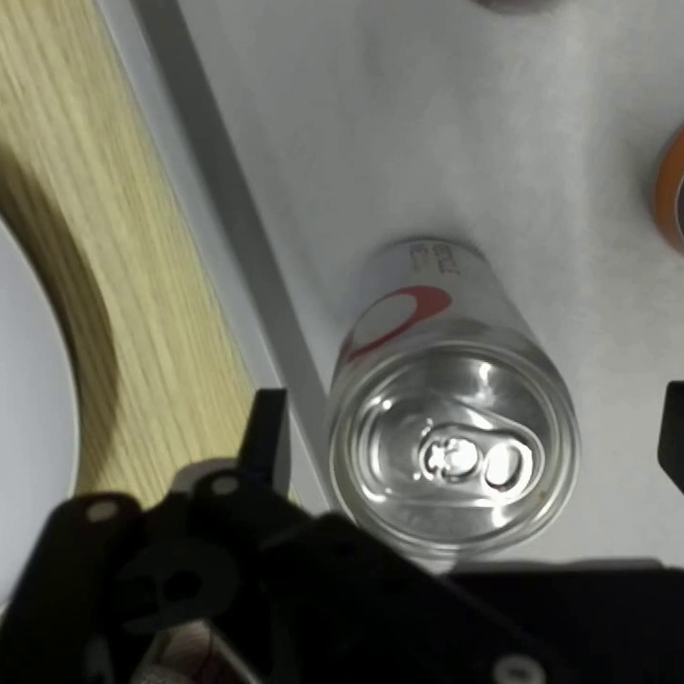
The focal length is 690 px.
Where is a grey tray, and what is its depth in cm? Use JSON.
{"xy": [434, 117], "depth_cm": 22.7}
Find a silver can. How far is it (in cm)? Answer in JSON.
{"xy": [455, 435], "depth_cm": 14.5}
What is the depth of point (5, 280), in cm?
24.7
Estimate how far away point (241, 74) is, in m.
0.225
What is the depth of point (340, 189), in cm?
23.6
